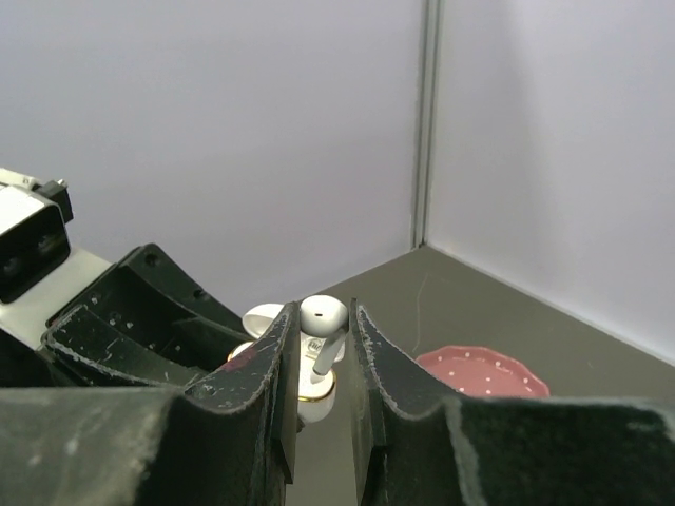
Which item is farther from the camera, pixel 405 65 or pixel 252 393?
pixel 405 65

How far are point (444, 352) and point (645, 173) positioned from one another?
39.0 cm

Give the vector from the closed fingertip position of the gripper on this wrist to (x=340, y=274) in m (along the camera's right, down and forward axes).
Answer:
(0.010, 0.020, 0.758)

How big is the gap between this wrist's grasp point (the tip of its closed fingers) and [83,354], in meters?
0.120

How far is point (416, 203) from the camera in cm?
96.0

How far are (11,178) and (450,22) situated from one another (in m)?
0.780

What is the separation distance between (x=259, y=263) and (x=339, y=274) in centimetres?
20.1

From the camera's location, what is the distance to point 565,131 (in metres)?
0.660

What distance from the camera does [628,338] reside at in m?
0.669

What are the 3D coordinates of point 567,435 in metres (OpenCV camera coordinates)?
(0.018, 0.014, 0.032)

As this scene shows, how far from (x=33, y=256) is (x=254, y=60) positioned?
0.526 m

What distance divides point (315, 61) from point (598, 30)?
42.0 cm

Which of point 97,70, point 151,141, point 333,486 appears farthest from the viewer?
point 151,141

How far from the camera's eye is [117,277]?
0.221 metres

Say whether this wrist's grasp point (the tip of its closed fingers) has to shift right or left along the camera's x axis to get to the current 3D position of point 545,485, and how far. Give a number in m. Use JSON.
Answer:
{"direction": "right", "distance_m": 0.019}

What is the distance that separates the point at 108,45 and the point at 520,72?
62.2cm

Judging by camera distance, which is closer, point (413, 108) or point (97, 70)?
point (97, 70)

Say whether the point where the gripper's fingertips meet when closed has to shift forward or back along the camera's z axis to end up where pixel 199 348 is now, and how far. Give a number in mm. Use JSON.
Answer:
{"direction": "forward", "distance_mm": 89}

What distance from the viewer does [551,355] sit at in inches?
25.05

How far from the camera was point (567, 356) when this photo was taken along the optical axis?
63.3 centimetres

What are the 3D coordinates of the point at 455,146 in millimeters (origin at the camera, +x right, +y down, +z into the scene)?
(242, -227, 849)

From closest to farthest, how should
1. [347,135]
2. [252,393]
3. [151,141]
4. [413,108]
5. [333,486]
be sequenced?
1. [252,393]
2. [333,486]
3. [151,141]
4. [347,135]
5. [413,108]

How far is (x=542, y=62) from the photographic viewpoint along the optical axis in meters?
0.653

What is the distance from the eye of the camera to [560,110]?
2.153 feet

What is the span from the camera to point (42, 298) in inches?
8.04

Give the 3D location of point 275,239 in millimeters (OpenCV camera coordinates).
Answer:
(-115, -31, 774)
